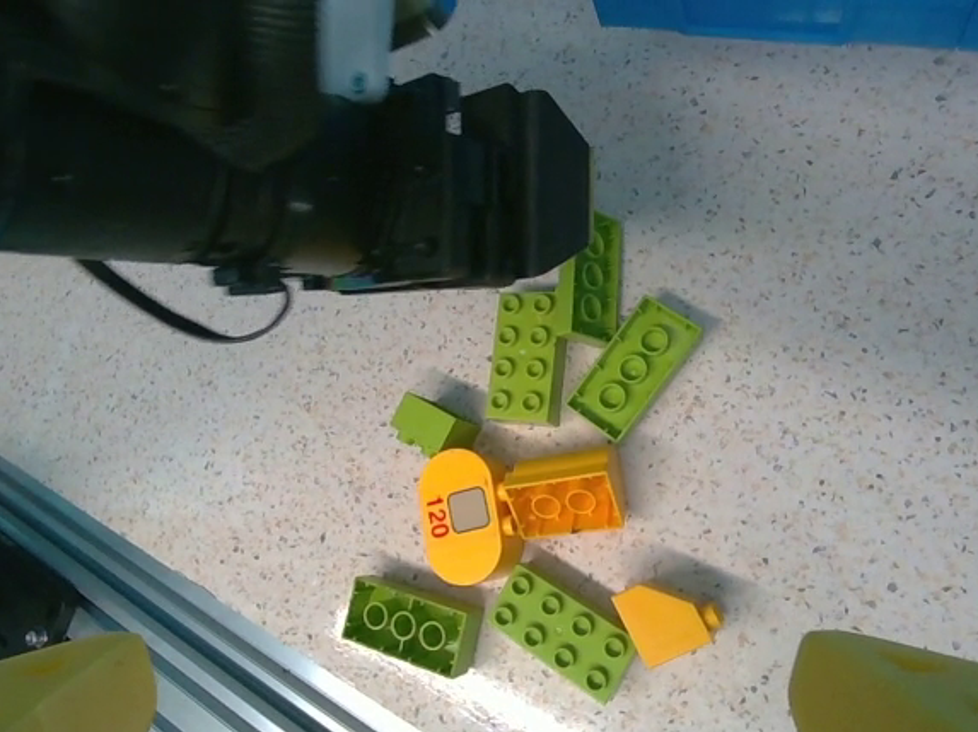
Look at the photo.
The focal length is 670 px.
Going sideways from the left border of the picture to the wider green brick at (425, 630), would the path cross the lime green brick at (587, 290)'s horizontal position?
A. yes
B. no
B
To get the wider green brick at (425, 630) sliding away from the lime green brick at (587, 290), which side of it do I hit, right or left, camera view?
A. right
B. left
A
